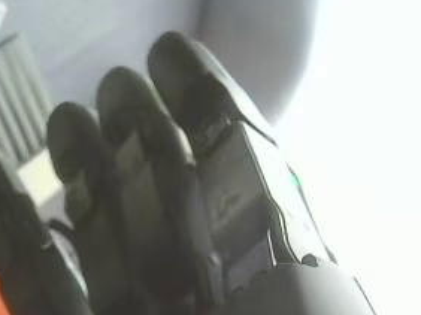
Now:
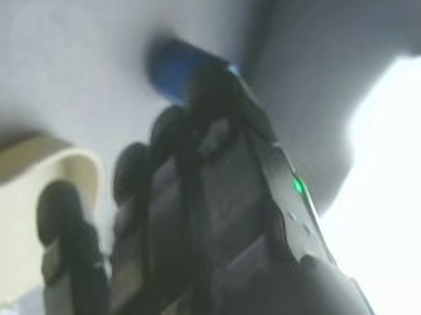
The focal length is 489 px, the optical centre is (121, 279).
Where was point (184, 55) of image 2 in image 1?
out of view
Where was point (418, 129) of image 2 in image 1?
out of view
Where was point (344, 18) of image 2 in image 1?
out of view
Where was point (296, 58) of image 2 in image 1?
out of view
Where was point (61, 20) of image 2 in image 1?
out of view
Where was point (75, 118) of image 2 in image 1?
out of view
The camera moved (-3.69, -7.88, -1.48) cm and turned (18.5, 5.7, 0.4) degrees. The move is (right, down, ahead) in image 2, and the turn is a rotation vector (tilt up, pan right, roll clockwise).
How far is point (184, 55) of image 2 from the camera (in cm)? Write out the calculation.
Match in image 1: out of view, so can't triangulate
Depth by eye ≈ 25.9 cm
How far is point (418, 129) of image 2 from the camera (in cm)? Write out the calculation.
Match in image 1: out of view, so can't triangulate
Depth by eye ≈ 30.4 cm
